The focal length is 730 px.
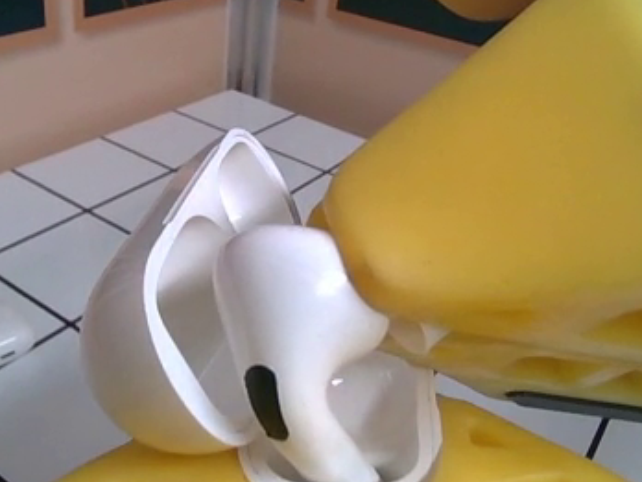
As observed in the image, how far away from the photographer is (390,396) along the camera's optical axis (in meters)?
0.077

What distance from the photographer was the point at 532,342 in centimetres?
7.3

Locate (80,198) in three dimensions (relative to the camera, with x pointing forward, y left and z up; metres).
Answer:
(0.593, 0.198, 0.035)

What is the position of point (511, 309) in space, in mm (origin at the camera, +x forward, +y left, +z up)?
(66, -17, -6)

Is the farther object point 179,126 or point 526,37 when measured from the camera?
point 179,126

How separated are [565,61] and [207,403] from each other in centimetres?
4.5

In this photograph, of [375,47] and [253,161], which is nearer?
[253,161]

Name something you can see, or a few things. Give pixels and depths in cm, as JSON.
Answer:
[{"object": "charging case", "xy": [154, 346], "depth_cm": 6.4}]

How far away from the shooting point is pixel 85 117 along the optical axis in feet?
2.267

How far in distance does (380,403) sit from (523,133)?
0.100 ft

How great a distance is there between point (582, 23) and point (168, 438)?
0.175 feet

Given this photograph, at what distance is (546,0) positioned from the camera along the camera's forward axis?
67 millimetres

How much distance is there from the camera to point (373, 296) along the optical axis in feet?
0.228

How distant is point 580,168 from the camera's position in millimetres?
63

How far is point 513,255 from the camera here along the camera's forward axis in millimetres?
65

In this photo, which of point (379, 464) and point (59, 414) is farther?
point (59, 414)

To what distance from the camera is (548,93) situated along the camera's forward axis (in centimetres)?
6.5

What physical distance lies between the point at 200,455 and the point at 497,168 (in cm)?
4.0
